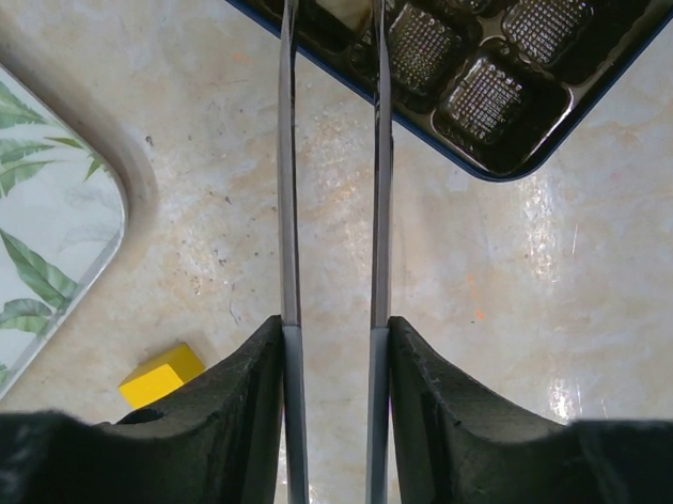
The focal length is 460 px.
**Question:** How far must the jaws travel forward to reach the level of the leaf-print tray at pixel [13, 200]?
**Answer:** 0.137 m

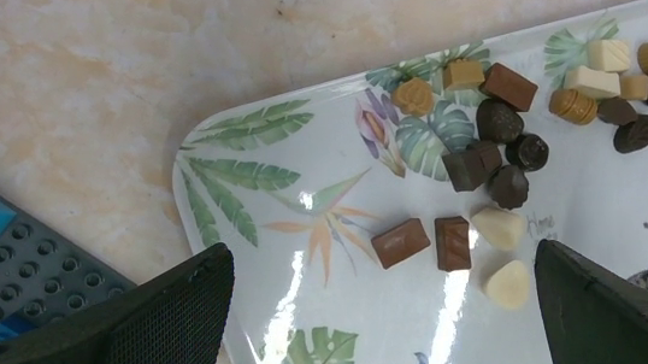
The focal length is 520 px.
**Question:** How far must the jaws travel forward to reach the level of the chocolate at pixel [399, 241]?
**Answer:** 0.110 m

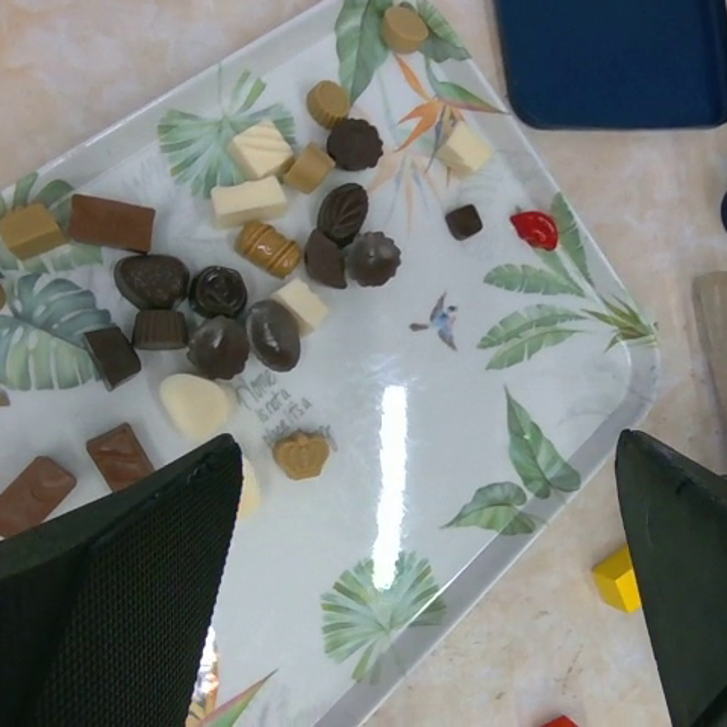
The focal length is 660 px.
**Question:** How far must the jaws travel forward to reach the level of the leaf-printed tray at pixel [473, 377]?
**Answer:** 0.161 m

